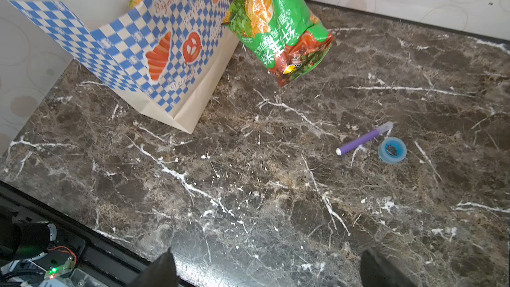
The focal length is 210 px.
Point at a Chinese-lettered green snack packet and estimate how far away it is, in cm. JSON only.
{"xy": [282, 27], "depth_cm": 25.2}
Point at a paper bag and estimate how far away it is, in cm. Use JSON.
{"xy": [126, 47], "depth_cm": 27.2}
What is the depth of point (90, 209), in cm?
46.2
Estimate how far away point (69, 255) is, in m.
0.42
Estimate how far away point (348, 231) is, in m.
0.40
